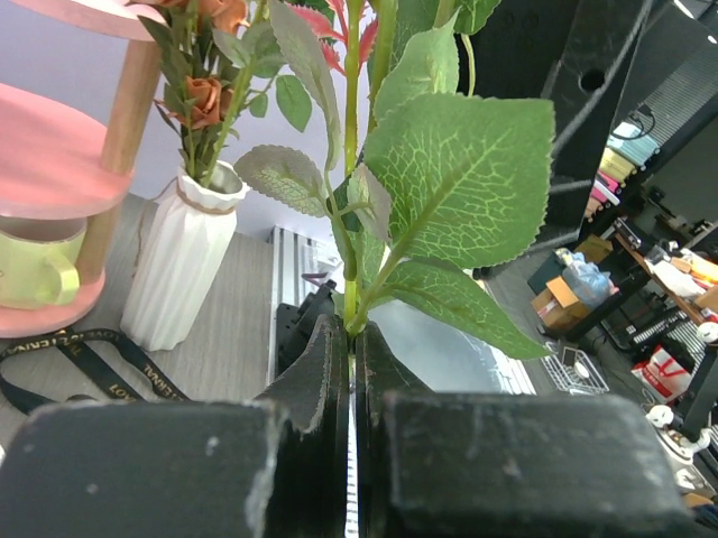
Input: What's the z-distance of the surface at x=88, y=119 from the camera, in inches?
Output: Depth: 18.3 inches.
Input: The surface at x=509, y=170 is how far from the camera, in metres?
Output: Roughly 0.093 metres.
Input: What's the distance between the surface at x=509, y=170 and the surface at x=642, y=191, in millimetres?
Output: About 5069 millimetres, straight-line.
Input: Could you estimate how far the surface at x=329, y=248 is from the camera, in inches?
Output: The camera is 35.7 inches from the surface at x=329, y=248.
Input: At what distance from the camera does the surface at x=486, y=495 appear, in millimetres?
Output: About 30 millimetres.
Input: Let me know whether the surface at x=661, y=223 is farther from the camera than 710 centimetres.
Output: no
